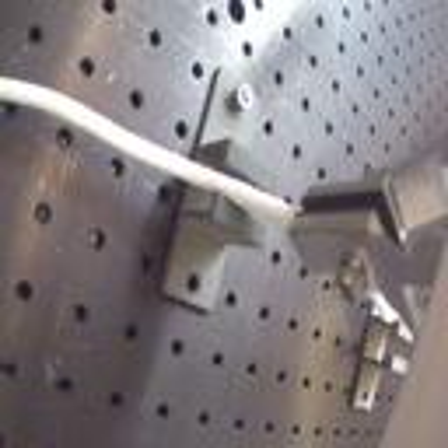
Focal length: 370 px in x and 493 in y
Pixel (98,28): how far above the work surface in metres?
0.000

